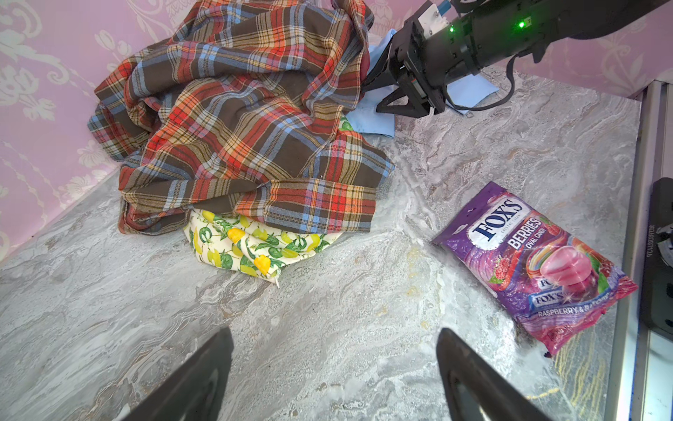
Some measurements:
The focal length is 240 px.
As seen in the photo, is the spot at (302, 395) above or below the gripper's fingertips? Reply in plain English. In the photo, the spot at (302, 395) is below the gripper's fingertips.
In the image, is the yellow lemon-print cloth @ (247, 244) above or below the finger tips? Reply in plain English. The yellow lemon-print cloth @ (247, 244) appears above the finger tips in the image.
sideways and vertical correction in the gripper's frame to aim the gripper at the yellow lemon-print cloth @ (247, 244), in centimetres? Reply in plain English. You'd move 9.7 centimeters left and 7.1 centimeters down.
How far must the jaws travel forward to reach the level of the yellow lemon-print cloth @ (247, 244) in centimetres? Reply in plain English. Approx. 16.6 centimeters.
